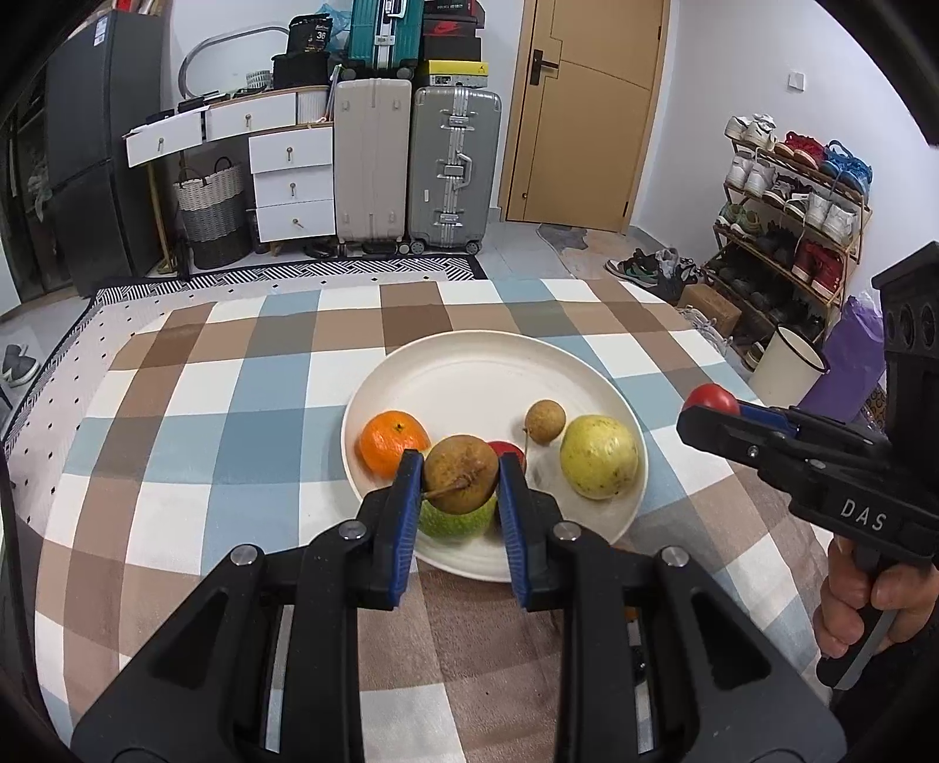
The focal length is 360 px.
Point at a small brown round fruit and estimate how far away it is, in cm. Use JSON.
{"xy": [544, 420], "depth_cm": 27.5}
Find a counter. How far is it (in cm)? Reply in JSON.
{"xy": [176, 411], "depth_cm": 27.3}
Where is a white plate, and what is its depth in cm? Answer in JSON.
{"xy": [470, 374], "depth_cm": 33.4}
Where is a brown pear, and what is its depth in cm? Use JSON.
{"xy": [462, 472], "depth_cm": 11.5}
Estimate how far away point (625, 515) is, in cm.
21.9
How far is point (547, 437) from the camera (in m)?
0.278
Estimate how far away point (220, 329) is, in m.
0.371
